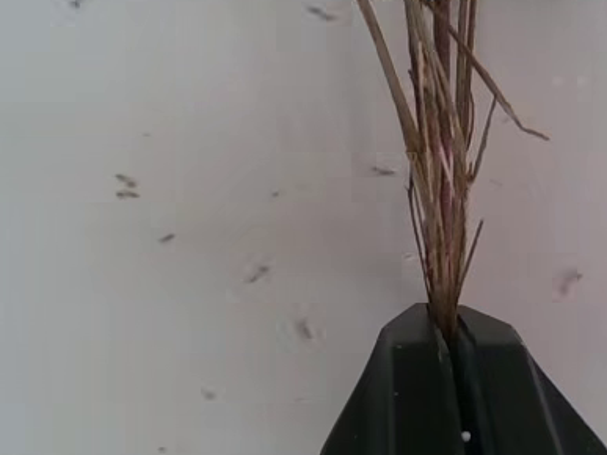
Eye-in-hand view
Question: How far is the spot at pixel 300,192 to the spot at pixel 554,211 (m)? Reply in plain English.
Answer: Looks like 0.047m.

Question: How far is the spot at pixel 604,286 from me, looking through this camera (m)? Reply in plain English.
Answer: It's roughly 0.109m from the lens.

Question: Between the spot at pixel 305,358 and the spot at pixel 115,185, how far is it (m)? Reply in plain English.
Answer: It comes to 0.050m.

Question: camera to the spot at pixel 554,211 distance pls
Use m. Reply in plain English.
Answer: The spot at pixel 554,211 sits about 0.109m away.

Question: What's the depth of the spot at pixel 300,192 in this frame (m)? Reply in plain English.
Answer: I'd estimate 0.119m.

